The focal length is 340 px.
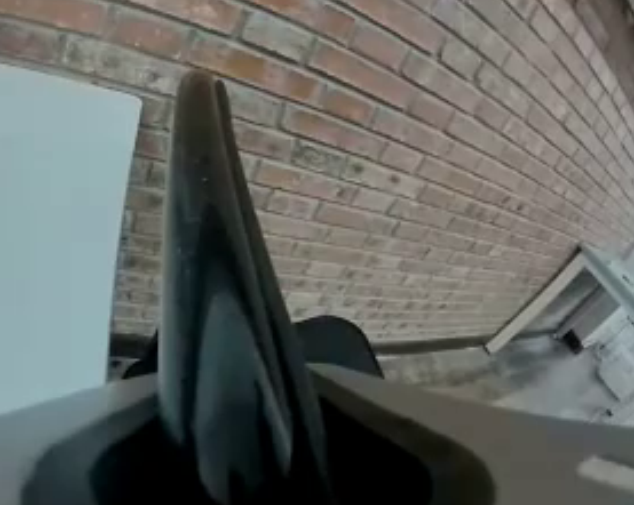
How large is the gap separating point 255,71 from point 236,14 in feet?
0.310

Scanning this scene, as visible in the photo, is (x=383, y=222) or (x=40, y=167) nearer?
(x=40, y=167)

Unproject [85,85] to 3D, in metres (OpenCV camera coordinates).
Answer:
(-0.331, -0.238, 0.390)

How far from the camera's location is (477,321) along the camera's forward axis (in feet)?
5.251

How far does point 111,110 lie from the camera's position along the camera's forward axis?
0.379 metres

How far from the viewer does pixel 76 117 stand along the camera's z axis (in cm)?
32.9

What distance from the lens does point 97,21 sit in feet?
1.129

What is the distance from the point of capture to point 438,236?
986mm

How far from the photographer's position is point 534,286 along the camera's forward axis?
5.297 feet

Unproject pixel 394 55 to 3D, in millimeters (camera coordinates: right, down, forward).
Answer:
(148, -342, 551)

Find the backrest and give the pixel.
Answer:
[223,286]

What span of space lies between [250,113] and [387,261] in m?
0.601

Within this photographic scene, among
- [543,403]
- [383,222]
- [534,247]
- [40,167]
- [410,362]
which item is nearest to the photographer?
[40,167]

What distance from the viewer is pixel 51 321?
17.3 centimetres

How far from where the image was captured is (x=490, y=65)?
0.637 metres

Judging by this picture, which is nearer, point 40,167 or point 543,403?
point 40,167

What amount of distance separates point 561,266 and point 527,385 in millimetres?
712

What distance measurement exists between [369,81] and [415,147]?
8.08 inches
